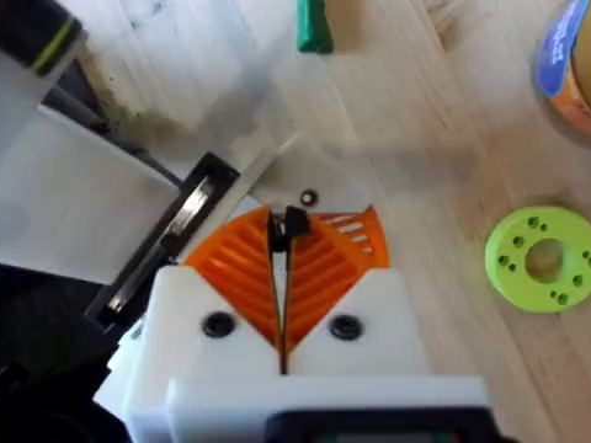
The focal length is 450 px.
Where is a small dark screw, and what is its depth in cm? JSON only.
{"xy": [309, 197], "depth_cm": 22.7}
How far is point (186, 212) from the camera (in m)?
0.214
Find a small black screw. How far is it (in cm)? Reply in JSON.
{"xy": [219, 321], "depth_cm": 13.9}
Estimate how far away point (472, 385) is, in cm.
11.0
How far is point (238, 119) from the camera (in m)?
0.398
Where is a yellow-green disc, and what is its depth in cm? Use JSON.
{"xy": [550, 294], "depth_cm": 37.7}
